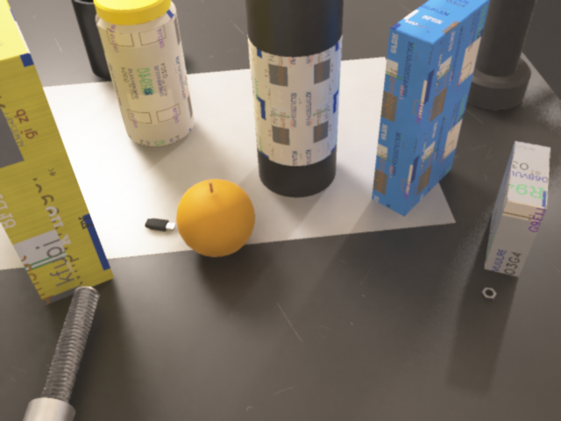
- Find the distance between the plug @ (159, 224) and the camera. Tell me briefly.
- It's roughly 53.7 centimeters from the lens.
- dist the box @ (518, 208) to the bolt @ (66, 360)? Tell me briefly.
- approx 34.4 centimeters
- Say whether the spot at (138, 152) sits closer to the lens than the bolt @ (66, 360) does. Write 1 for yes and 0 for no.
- 0
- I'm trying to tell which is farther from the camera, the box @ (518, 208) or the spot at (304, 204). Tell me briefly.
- The spot at (304, 204), by depth.
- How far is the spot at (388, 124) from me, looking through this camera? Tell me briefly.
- 48.9 centimeters.
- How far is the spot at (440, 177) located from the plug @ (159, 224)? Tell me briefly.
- That's roughly 26.5 centimeters.
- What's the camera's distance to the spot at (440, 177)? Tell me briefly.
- About 56.9 centimeters from the camera.
